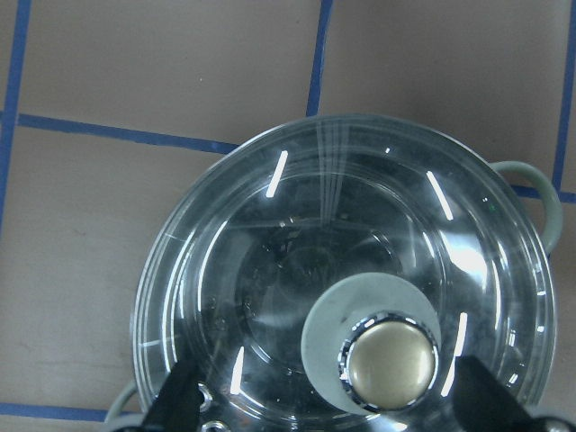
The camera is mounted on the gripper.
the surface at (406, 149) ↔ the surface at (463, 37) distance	217 millimeters.
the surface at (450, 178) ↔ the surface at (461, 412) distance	137 millimeters.
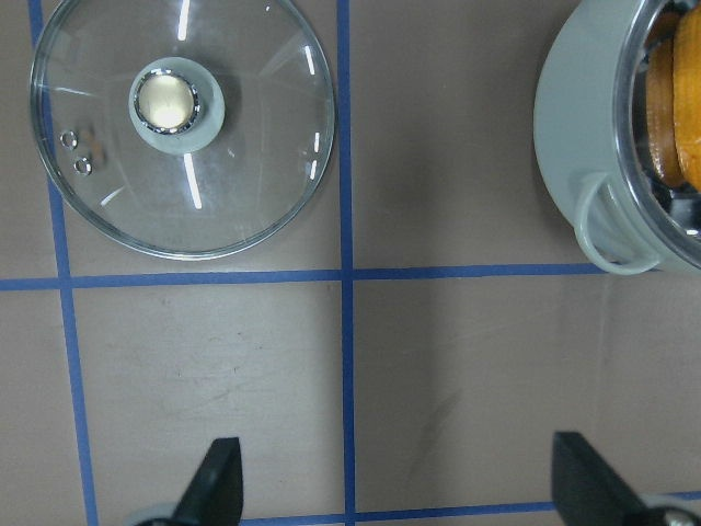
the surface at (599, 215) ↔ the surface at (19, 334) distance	476 millimeters.
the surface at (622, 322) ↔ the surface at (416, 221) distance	216 millimeters.
